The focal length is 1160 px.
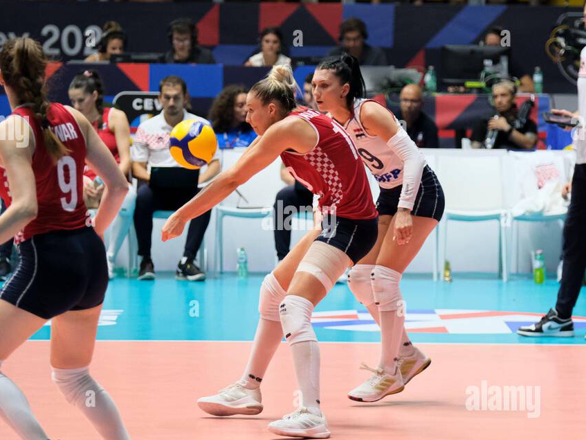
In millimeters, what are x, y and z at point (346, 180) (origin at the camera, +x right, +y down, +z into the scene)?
(225, -165, 4857)

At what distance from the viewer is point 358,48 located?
12.2 metres

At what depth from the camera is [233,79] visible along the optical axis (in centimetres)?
1191

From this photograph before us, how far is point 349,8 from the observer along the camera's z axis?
13348 millimetres

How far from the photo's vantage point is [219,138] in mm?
11021

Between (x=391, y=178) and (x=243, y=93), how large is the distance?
5.37 metres

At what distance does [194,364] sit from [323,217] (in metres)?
1.75

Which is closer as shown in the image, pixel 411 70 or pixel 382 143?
pixel 382 143

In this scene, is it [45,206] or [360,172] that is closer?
[45,206]

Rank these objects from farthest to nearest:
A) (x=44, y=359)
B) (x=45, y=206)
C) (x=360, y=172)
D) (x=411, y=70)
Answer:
(x=411, y=70) → (x=44, y=359) → (x=360, y=172) → (x=45, y=206)

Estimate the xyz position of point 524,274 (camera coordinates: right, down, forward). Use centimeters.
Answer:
(221, 52, 1110)

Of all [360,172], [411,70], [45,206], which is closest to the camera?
[45,206]

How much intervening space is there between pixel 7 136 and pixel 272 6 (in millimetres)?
10268

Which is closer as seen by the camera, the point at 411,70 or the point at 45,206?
the point at 45,206

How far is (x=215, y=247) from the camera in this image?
35.7 feet

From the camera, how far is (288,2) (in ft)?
48.0

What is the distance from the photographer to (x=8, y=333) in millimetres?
3530

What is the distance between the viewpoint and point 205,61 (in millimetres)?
12422

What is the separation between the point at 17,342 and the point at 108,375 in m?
2.49

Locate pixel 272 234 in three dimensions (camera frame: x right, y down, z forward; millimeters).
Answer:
(-191, 138, 11040)

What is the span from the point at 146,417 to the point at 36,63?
1.98 meters

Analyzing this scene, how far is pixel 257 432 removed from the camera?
4.83 m

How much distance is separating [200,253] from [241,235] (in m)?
0.49
